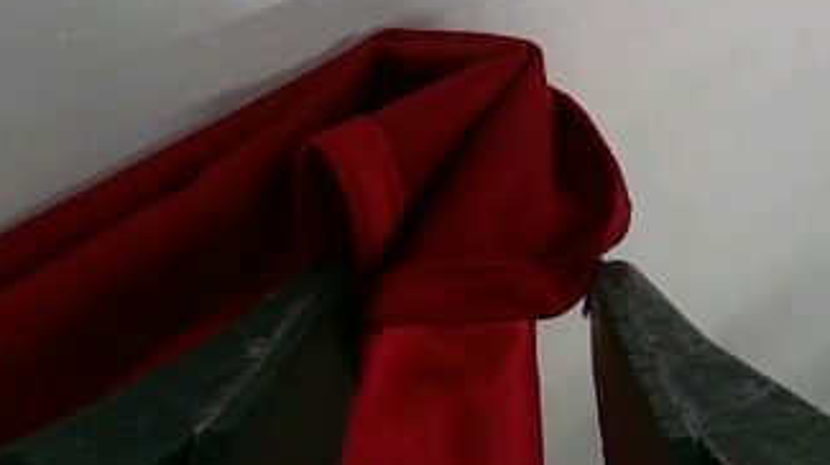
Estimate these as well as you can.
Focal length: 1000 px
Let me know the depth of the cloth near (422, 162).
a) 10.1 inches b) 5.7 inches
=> b) 5.7 inches
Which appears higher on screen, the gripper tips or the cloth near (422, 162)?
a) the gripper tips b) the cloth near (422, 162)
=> b) the cloth near (422, 162)
